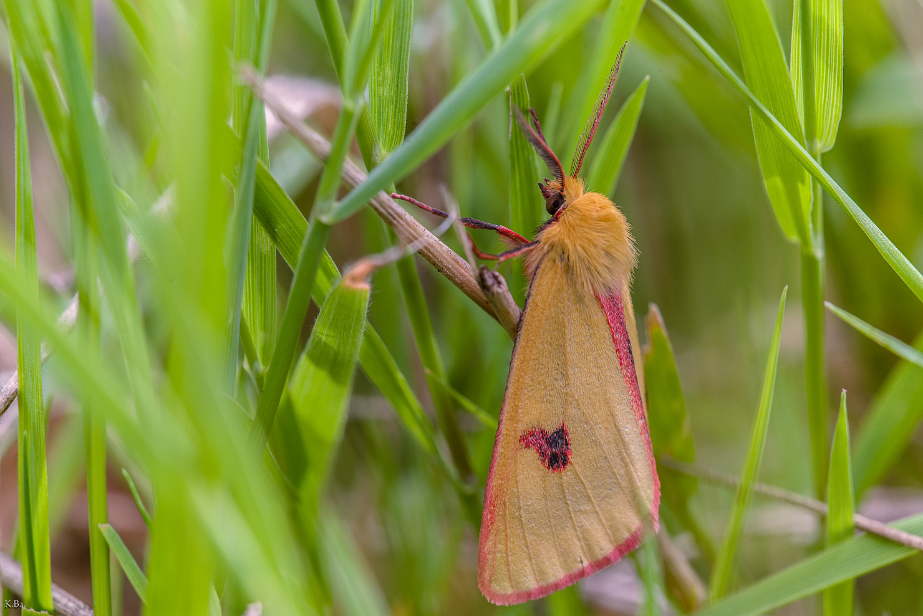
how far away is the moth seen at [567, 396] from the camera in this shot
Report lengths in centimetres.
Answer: Roughly 4.5 centimetres.
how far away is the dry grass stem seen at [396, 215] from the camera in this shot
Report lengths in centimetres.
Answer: Roughly 3.6 centimetres.
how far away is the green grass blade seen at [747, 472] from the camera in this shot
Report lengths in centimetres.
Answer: Roughly 4.6 centimetres.
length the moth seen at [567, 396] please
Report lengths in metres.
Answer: Roughly 0.034 metres.
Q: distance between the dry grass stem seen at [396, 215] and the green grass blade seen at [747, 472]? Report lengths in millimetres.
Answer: Roughly 28 millimetres.
